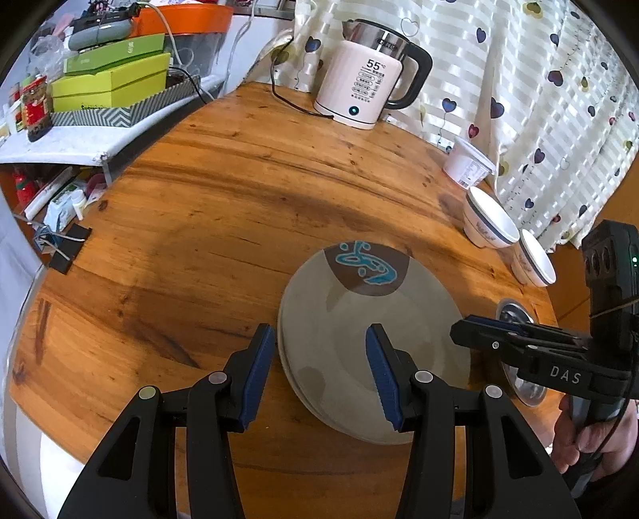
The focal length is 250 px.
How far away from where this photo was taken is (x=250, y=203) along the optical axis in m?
0.226

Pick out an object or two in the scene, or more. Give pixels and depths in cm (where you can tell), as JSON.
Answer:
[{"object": "binder clip", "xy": [68, 248]}, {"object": "round wooden table", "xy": [224, 200], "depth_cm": 21.9}, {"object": "electric kettle", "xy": [368, 76], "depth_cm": 35.6}]

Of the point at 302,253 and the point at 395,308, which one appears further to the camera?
the point at 302,253

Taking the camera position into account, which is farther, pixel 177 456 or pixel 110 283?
pixel 110 283

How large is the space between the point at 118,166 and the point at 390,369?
17.26 inches

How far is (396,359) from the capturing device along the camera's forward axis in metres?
0.087

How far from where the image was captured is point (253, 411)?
7.2cm

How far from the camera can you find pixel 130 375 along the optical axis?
0.111 m

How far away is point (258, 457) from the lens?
0.367 feet

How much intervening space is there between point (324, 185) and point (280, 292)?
0.154 meters

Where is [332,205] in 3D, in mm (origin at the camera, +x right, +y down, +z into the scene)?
(16, -67, 262)

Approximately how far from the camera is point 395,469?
125 millimetres

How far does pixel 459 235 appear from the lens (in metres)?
0.327

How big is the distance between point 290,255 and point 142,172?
197 mm

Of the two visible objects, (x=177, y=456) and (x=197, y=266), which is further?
(x=197, y=266)

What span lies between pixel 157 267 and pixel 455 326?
0.750ft

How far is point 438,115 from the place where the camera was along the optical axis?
55.5 cm

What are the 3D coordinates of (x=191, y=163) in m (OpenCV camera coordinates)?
(-0.144, -0.119, 0.236)
